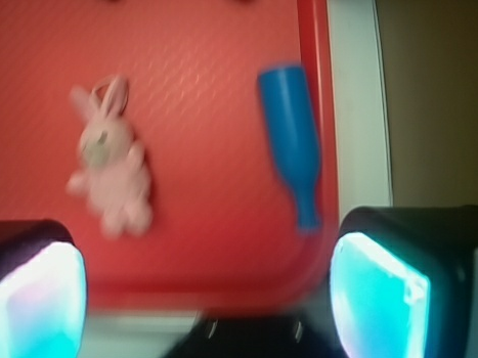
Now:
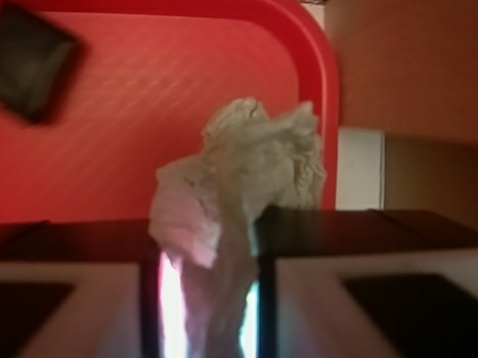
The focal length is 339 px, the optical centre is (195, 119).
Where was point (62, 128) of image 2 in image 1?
[127, 2]
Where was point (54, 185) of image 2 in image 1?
[122, 41]
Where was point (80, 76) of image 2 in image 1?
out of view
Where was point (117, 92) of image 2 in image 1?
out of view
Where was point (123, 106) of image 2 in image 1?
out of view
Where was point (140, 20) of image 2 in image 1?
out of view
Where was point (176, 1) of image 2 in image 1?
out of view
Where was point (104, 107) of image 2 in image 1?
out of view
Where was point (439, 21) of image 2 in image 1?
out of view
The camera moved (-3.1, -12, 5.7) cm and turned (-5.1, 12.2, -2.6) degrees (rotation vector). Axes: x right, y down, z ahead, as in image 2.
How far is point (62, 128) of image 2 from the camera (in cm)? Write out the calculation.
Match in image 1: (127, 2)
Lens distortion: small
Corrected for the turn = (127, 2) rotated by (5.1, -12.2, 2.6) degrees = (50, -48)
Shift in y = -48 - 128 = -176 px
Pixels from centre = -48 - 119 = -167 px
Depth = (focal length · move down - pixels from centre · move ahead) / shift = (339 · (-12) - (-167) · 5.7) / (-176) = (-4068 - (-951.9)) / (-176) = -3116.1 / (-176) = 17.7 cm
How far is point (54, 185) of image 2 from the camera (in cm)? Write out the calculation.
Match in image 1: (122, 41)
Lens distortion: small
Corrected for the turn = (122, 41) rotated by (5.1, -12.2, 2.6) degrees = (43, -4)
Shift in y = -4 - 185 = -189 px
Pixels from centre = -4 - 119 = -123 px
Depth = (focal length · move down - pixels from centre · move ahead) / shift = (339 · (-12) - (-123) · 5.7) / (-189) = (-4068 - (-701.1)) / (-189) = -3366.9 / (-189) = 17.8 cm
